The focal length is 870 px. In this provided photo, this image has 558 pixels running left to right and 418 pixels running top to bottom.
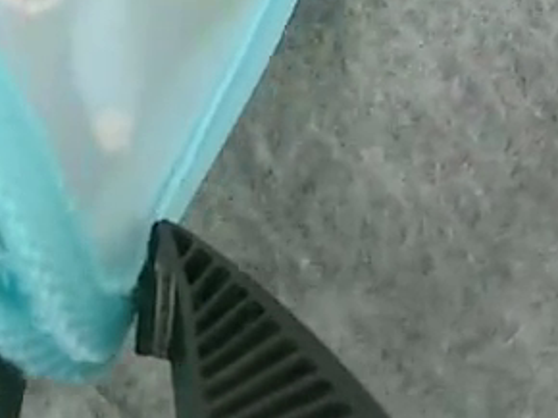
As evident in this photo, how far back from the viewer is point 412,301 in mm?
258

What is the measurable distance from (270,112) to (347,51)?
0.095 feet

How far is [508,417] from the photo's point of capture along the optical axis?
268 mm

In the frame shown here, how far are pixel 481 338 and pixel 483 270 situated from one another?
0.063 ft

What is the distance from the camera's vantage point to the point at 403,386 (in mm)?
259

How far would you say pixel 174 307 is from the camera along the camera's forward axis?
12.0 cm

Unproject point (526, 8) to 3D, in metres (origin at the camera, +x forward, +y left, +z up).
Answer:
(0.264, -0.072, 0.059)

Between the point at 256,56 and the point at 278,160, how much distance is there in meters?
0.03

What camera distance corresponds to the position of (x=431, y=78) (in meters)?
0.26

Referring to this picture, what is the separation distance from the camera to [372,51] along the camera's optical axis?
0.825 ft

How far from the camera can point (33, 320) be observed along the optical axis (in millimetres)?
105

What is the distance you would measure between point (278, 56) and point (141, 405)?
0.337 ft

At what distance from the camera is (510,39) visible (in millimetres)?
263

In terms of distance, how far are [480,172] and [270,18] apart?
0.261ft

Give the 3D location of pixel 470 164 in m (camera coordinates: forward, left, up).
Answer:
(0.261, -0.055, 0.013)

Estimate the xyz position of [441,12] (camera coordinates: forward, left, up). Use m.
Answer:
(0.257, -0.047, 0.057)

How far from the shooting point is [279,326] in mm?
111
